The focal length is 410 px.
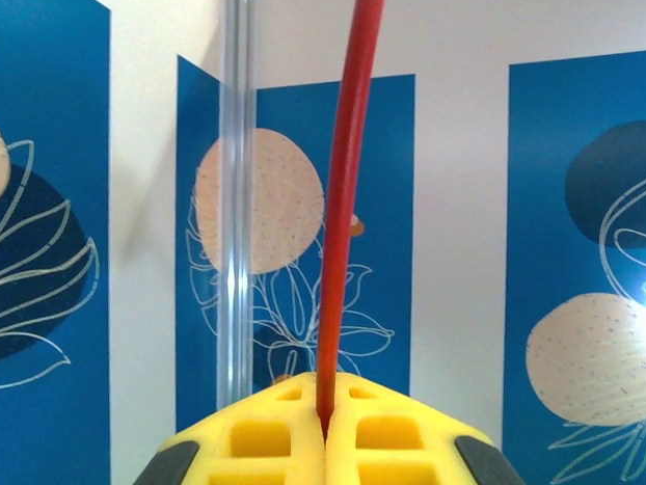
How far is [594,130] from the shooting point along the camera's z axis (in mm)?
516

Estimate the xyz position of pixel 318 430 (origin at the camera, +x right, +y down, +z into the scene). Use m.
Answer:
(-0.001, 0.032, 0.069)

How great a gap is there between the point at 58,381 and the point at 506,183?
1.836 ft

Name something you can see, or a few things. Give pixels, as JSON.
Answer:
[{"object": "red cable", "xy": [340, 203]}]

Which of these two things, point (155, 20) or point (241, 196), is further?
point (241, 196)

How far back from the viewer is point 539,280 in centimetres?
53.5

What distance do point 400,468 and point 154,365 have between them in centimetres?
49.7

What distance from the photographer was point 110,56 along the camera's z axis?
424 millimetres

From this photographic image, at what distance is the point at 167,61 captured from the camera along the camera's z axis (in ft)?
1.670

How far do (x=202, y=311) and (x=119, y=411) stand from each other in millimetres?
177

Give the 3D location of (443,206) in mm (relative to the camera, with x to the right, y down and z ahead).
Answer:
(169, -51, 571)

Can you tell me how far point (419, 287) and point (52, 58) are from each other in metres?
0.494

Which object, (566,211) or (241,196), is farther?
(241,196)

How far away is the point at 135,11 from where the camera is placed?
1.499 ft

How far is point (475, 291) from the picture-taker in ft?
1.832

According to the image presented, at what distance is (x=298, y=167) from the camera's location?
633mm

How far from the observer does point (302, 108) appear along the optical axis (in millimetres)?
630

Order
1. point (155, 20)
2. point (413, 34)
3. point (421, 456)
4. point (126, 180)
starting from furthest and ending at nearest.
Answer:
point (413, 34) > point (155, 20) > point (126, 180) > point (421, 456)
